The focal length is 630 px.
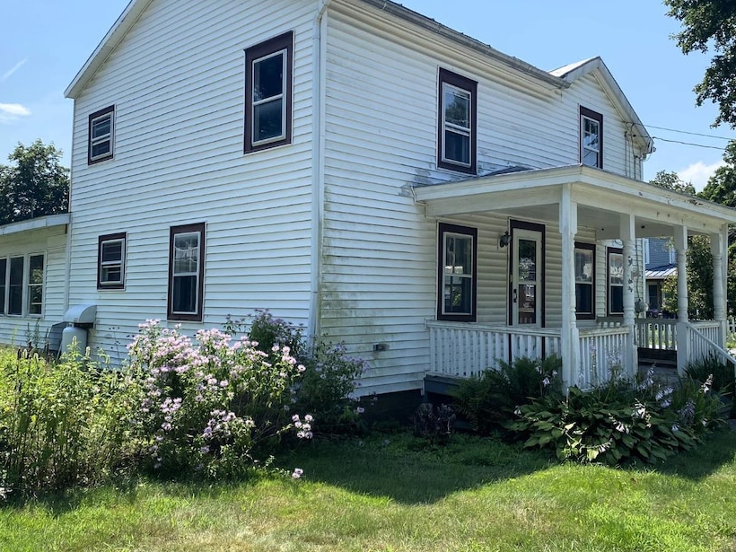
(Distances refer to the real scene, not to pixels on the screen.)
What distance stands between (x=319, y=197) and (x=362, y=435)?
330cm

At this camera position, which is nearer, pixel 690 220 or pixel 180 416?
pixel 180 416

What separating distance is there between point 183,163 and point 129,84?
298 centimetres

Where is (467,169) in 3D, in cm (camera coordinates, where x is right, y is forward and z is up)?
(176, 1112, 191)

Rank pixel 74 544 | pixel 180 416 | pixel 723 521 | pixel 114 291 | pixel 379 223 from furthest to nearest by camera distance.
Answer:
pixel 114 291, pixel 379 223, pixel 180 416, pixel 723 521, pixel 74 544

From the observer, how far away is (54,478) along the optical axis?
5.46 meters

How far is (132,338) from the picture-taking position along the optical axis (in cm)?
1192

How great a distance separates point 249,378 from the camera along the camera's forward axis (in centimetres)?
693

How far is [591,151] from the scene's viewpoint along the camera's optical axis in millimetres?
14598

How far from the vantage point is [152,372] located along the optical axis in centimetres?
658

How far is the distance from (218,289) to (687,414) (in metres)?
7.11

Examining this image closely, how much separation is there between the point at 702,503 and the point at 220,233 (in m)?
7.77

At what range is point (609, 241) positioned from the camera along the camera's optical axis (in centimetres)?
1494

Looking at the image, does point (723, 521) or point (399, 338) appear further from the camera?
point (399, 338)

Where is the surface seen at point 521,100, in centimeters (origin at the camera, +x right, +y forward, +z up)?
(307, 1244, 352)

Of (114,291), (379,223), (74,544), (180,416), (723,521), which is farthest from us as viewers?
(114,291)

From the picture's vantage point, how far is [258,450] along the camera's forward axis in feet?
23.0

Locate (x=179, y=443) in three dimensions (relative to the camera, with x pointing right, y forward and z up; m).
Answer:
(-1.85, 6.19, -1.63)

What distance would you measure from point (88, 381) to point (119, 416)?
44cm

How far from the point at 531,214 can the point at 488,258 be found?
1117 mm

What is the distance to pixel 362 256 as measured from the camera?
9.25 meters

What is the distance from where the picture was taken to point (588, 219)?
11.8 m

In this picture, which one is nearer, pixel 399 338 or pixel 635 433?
pixel 635 433
